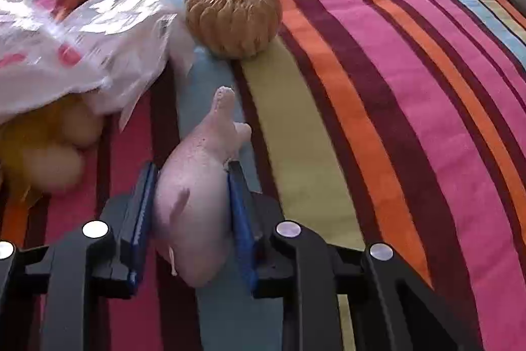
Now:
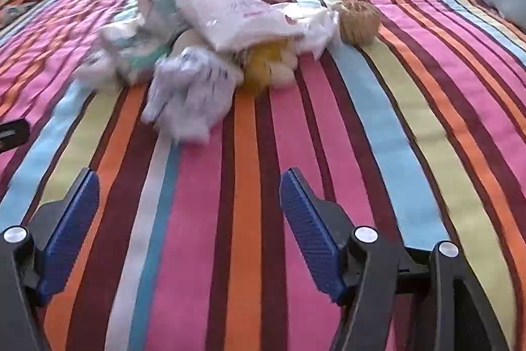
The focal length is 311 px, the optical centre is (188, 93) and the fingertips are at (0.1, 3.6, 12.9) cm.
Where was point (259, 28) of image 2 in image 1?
out of view
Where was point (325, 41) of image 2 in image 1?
[142, 86]
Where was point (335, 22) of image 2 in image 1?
[168, 41]
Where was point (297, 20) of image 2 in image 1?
[89, 52]
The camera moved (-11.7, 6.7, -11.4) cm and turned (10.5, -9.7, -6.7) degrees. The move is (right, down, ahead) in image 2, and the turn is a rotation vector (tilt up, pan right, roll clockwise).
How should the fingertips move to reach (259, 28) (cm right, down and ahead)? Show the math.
In image 1: out of view, so can't triangulate
Depth by eye: about 23.3 cm
Right of the camera: about 5.6 cm
Down from the camera: about -5.0 cm
Offset = (right, down, depth) - fingertips = (5.6, -5.0, 23.3) - (0.1, 3.6, 12.9) = (5.5, -8.6, 10.4) cm
Would closing now pinch that exact spot? no
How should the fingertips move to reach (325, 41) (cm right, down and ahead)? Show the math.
In image 1: (142, 86)
Lens distortion: too large to triangulate
Depth by eye: about 24.5 cm
Right of the camera: about 11.8 cm
Down from the camera: about -4.4 cm
Offset = (right, down, depth) - fingertips = (11.8, -4.4, 24.5) - (0.1, 3.6, 12.9) = (11.7, -8.0, 11.6) cm
Would closing now pinch that exact spot? no
